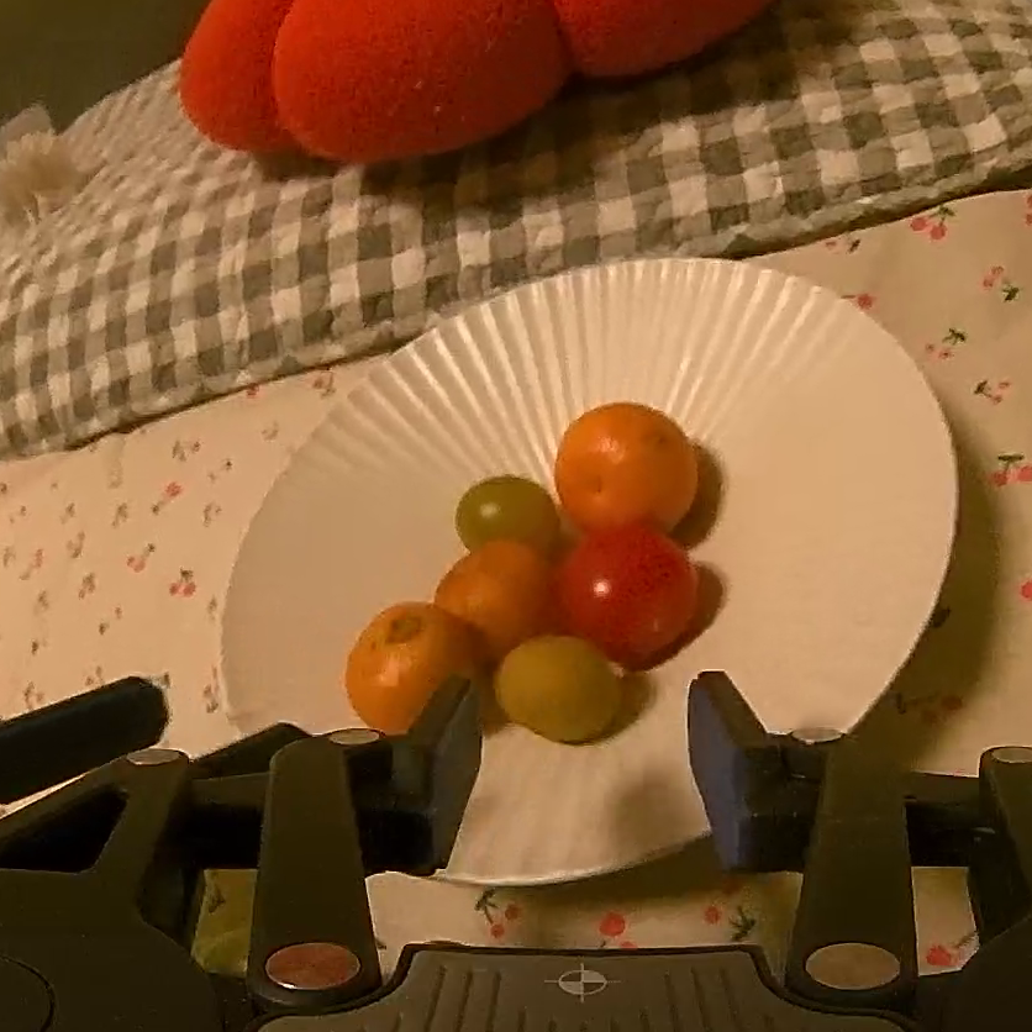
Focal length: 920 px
**If the orange mandarin at column 406, row 667 is pushed straight away from the yellow-green fruit at column 561, row 686, which way does the orange mandarin at column 406, row 667 slide in the image, left or right?
1: right
2: left**
2

**Which of the orange mandarin at column 406, row 667 or the red tomato at column 627, row 593 could be slid left, as the camera sees it, without getting any closer to the other?
1: the orange mandarin
2: the red tomato**
1

**To move the white ribbed plate at column 780, row 352 farther from the frame's centre, would a right or left pan of the camera help?
1: right
2: left**
2

